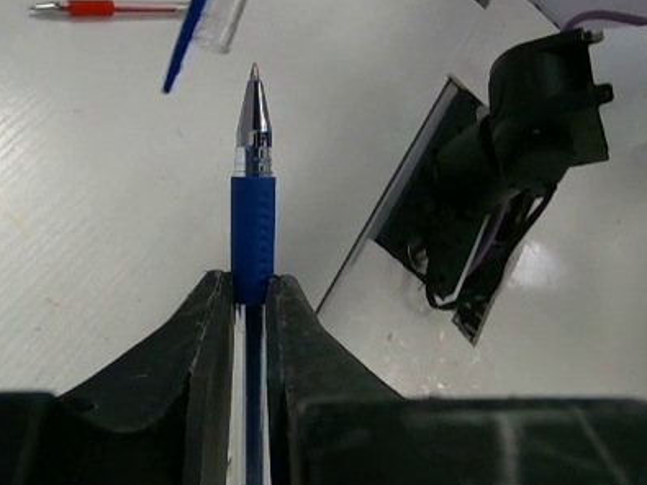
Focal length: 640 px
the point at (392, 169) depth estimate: 50.4 centimetres
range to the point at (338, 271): 44.2 centimetres
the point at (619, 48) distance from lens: 39.2 centimetres
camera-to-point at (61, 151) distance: 36.3 centimetres
